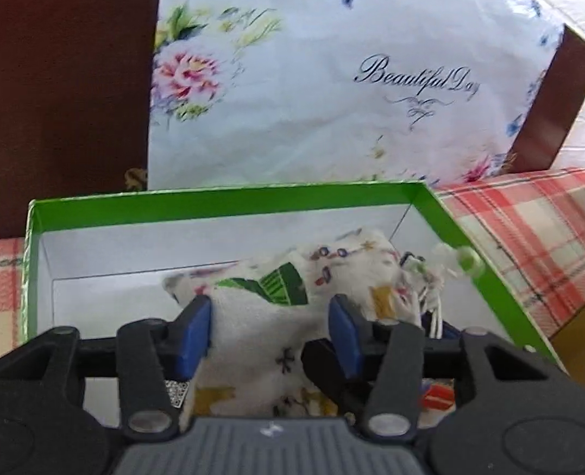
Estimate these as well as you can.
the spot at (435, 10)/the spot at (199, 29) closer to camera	spot at (199, 29)
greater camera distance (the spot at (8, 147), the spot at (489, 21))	spot at (489, 21)
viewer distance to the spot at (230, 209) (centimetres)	24.2
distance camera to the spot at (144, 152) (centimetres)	25.1
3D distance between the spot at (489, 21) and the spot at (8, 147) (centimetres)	40.7
